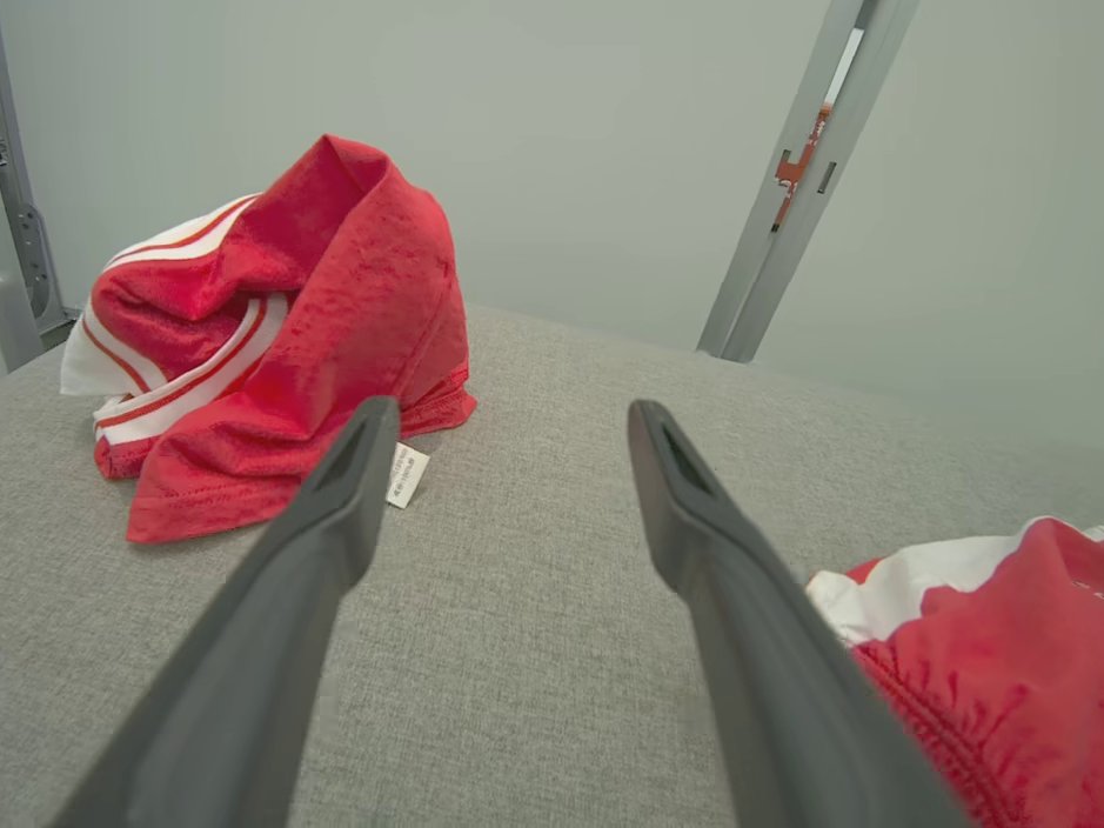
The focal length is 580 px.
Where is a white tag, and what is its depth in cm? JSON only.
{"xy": [413, 471], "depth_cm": 25.6}
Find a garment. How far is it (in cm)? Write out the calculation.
Position in the image: (235, 371)
Edge pixels: (94, 427), (451, 251)
Size in the image = sqrt((451 - 94)^2 + (427 - 251)^2) = 398 px
Physical size: about 16.5 cm
Depth = focal length * physical size / size in the image = 580 * 16.5 / 398 = 24.0 cm
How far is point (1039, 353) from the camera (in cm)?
68.4
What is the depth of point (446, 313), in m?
0.258
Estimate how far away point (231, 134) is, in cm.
70.5
